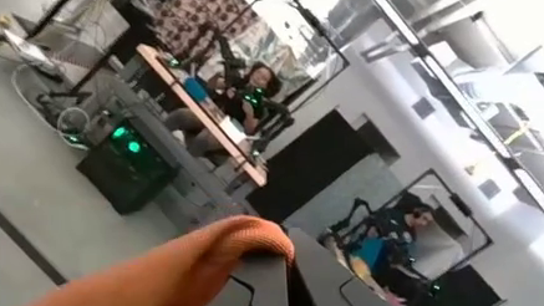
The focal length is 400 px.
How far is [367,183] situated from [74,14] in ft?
8.687

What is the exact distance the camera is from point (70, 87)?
295.9 cm

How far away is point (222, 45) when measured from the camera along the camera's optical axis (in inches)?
120.01

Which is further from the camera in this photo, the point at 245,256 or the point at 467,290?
the point at 467,290

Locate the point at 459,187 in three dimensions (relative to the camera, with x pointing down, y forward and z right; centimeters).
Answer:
(29.9, 358.4, 159.8)

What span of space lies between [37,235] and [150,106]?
3.723ft

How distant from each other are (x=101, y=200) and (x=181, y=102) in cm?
84.4

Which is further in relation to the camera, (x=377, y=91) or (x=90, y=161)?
(x=377, y=91)

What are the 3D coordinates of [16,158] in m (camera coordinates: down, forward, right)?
(0.029, 2.119, -1.414)

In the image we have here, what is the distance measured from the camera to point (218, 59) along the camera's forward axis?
3047mm

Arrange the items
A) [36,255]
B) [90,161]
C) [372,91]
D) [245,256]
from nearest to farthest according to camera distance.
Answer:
[245,256], [36,255], [90,161], [372,91]

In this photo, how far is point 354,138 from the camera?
343.8 cm

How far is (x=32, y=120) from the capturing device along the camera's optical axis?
100.18 inches

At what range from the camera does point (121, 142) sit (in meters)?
2.532

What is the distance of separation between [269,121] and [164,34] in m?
1.007

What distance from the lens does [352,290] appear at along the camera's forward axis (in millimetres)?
70

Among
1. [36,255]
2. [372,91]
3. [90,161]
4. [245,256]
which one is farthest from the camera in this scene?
[372,91]

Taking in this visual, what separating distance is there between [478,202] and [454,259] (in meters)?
0.557

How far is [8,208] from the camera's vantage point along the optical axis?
1.802 meters

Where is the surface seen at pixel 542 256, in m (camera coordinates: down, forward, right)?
(0.891, 3.571, 2.288)

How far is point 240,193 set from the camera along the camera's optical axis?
278.1 cm

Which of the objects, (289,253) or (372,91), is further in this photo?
(372,91)

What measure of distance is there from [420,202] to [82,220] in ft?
8.449
